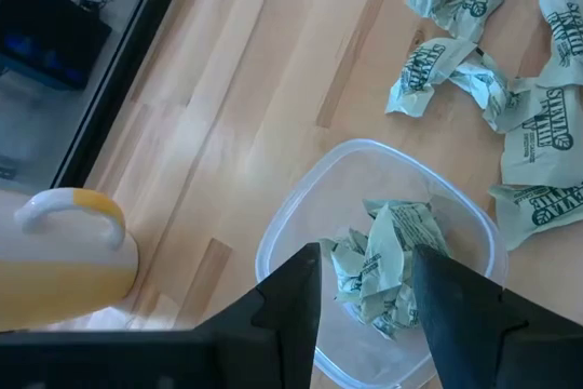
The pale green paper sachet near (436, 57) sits thirteen centimetres from the gripper's fingertips.
